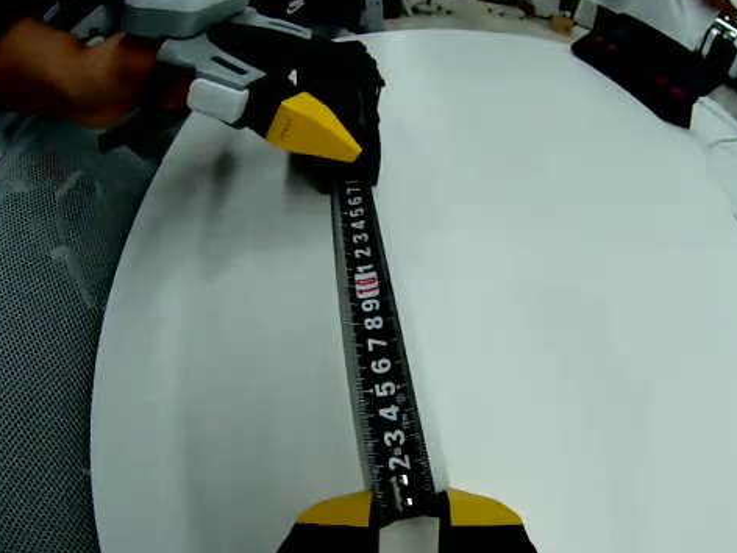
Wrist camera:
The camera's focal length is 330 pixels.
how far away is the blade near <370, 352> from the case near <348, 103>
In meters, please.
0.145 m

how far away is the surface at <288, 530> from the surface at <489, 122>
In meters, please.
0.304 m

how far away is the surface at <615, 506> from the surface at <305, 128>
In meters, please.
0.249 m

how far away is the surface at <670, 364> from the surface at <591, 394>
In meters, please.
0.062 m

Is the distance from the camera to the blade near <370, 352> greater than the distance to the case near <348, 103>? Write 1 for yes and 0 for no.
0

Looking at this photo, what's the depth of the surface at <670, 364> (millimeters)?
121 mm

